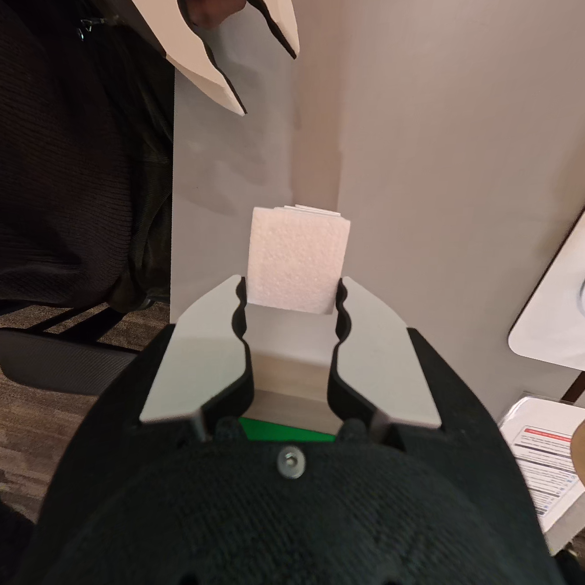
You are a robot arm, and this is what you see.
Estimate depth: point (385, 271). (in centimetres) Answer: ~31.6 cm
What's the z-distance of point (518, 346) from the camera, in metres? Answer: ~0.326 m
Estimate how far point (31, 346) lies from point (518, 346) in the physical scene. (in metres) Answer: ~0.676 m
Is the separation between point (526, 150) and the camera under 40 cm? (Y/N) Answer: Y
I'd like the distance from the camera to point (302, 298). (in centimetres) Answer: ~12.9 cm
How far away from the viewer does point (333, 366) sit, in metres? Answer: ~0.077 m
